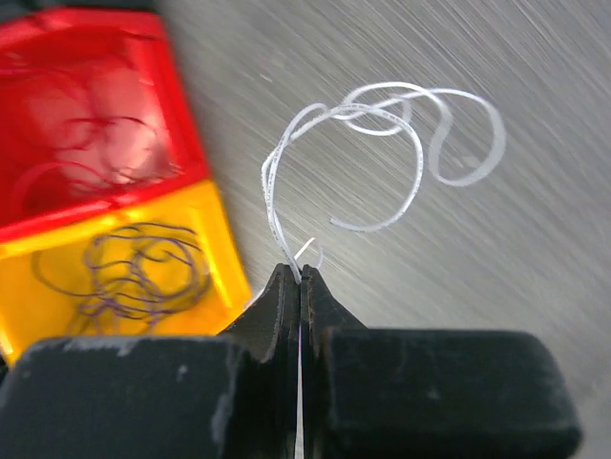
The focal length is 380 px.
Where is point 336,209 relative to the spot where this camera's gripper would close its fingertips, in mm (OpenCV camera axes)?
(30, -38, 190)

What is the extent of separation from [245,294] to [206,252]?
0.170ft

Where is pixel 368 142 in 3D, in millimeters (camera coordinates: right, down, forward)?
(54, -77, 325)

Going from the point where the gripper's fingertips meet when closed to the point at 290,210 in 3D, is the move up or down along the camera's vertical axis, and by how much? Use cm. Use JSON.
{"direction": "up", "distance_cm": 3.7}

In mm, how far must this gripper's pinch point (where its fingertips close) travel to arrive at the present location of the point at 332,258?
205

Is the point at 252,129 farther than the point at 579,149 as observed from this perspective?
No

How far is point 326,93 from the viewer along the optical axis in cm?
31.1

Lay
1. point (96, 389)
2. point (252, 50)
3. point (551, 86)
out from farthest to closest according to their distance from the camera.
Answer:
point (551, 86), point (252, 50), point (96, 389)

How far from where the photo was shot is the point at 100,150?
0.310 m

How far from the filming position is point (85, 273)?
13.29 inches

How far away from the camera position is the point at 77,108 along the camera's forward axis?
29.9 centimetres

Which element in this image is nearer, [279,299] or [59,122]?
[279,299]

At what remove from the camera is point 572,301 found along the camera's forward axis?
38.3 cm

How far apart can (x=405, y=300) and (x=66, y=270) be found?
31.8 centimetres

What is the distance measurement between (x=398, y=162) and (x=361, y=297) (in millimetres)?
133

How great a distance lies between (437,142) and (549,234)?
0.488 feet

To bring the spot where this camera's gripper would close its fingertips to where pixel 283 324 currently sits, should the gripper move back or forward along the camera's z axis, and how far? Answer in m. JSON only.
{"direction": "back", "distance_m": 0.059}

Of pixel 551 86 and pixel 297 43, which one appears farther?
pixel 551 86

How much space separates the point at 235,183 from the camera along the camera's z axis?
32.7 cm

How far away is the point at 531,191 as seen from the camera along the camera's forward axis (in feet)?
1.138

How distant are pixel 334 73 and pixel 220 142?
0.111 m

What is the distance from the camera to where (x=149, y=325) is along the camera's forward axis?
13.74 inches

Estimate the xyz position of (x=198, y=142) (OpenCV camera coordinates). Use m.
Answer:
(-0.084, -0.069, 0.288)

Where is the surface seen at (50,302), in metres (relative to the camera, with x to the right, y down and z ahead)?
(-0.230, 0.063, 0.332)

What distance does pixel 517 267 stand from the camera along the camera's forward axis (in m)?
0.368

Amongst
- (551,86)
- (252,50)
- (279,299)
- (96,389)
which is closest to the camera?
(96,389)

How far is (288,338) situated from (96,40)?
26.3 cm
